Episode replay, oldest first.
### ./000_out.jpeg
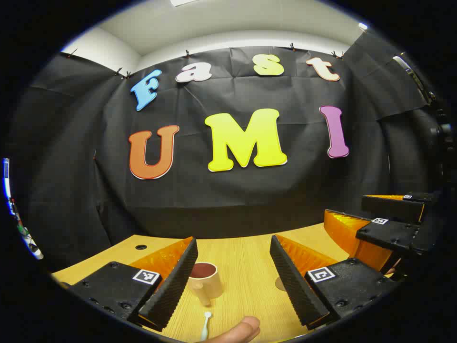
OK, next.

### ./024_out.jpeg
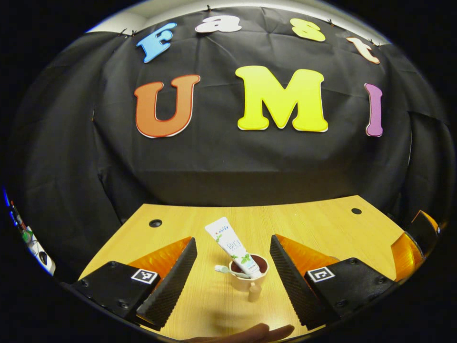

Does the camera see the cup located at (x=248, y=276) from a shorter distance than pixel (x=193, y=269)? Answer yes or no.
Yes.
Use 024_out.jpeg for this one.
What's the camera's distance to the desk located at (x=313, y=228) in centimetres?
40.5cm.
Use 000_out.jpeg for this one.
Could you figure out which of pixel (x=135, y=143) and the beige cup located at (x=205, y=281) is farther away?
Pixel (x=135, y=143) lies farther out.
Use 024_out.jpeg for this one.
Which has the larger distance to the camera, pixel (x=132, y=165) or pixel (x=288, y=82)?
Pixel (x=132, y=165) is further away.
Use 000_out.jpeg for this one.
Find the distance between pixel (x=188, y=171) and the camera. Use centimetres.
Close to 65.1cm.
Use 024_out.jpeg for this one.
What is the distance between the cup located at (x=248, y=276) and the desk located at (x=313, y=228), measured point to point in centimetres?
~31.5cm
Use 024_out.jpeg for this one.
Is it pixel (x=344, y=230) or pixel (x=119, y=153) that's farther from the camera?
Pixel (x=119, y=153) is the farther one.
